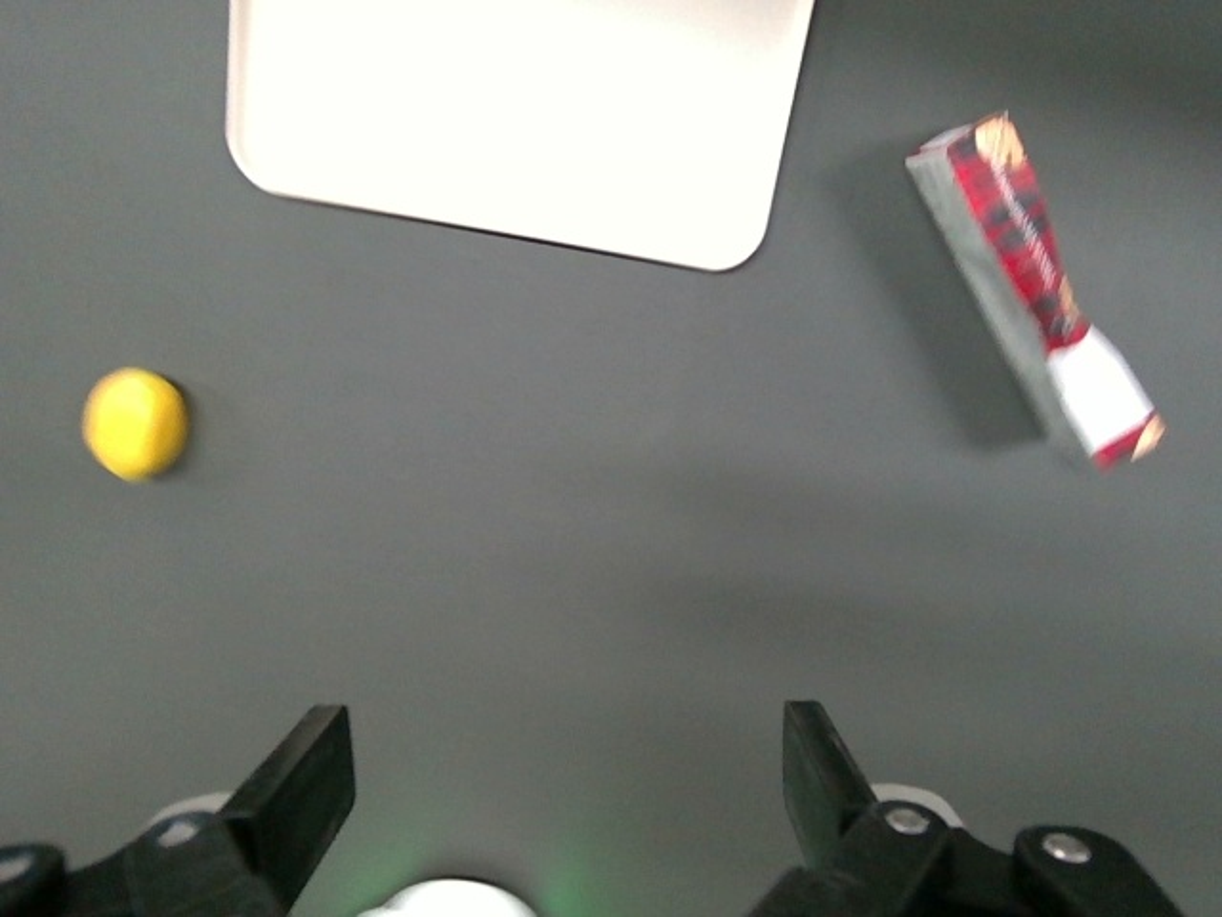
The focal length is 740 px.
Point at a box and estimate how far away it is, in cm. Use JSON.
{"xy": [1033, 289], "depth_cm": 46.9}
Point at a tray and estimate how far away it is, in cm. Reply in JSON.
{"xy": [518, 115], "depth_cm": 52.1}
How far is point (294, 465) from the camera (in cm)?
57.2
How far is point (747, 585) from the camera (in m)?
0.58
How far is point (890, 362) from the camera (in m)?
0.54
